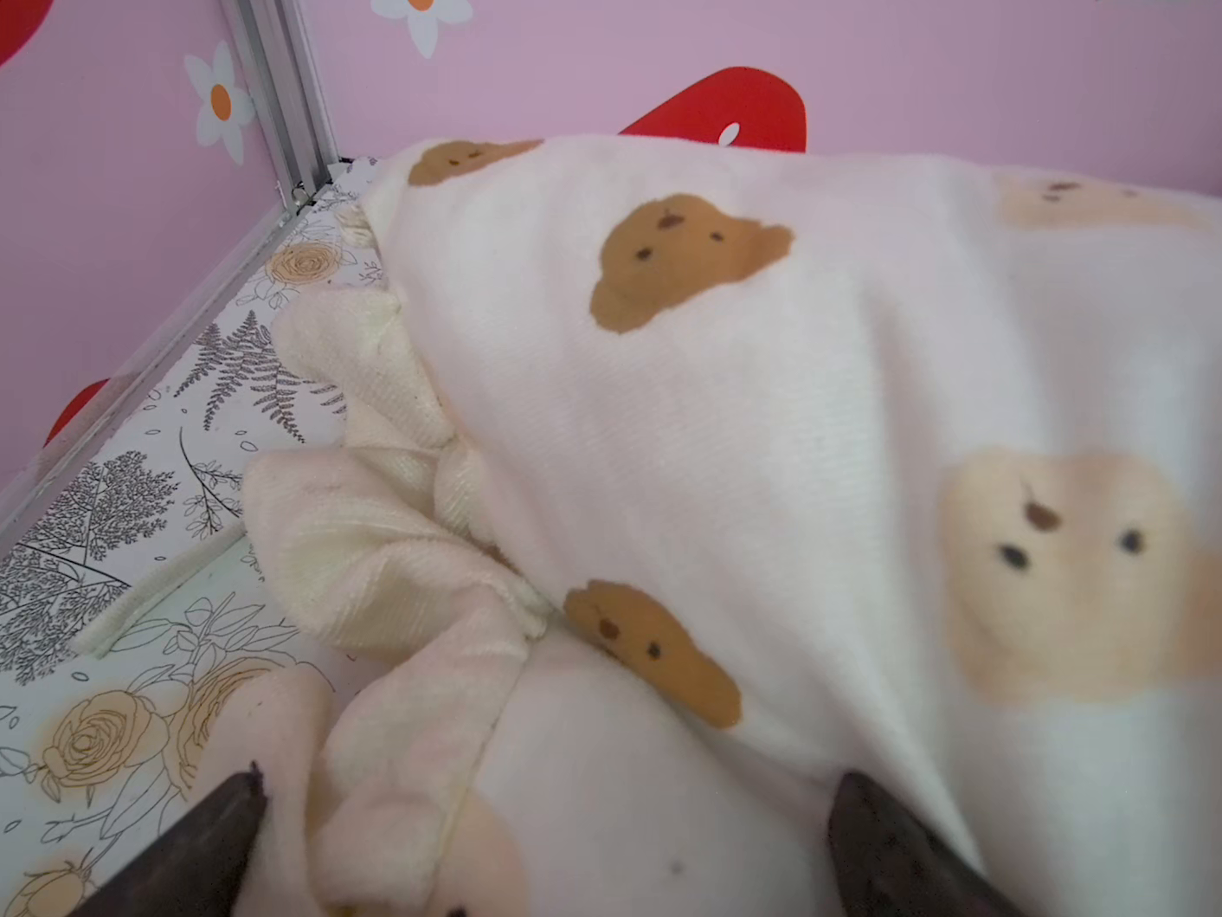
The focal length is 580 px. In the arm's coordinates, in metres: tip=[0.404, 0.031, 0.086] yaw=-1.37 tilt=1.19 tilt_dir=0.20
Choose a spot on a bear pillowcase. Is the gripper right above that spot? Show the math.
Bear pillowcase: at (942, 452)
Spot straight below the gripper: (560, 870)
Gap right in the picture ≈ 0.049 m
Gap up in the picture ≈ 0.024 m
Picture right, in the arm's axes = (cos(yaw), sin(yaw)) = (cos(-1.37), sin(-1.37)) = (0.199, -0.980)
Picture up, in the arm's axes = (-sin(yaw), cos(yaw)) = (0.980, 0.199)
Move = gap right × picture right + gap up × picture up = 0.049 × (0.199, -0.980) + 0.024 × (0.980, 0.199) = (0.033, -0.043) m
New position = tip + move = (0.404, 0.031) + (0.033, -0.043) = (0.437, -0.012) m
Length of the move = √(0.033² + (-0.043)²) = 0.054 m
Lined up (within 0.02 m)? 0.054 ≥ 0.02, so no
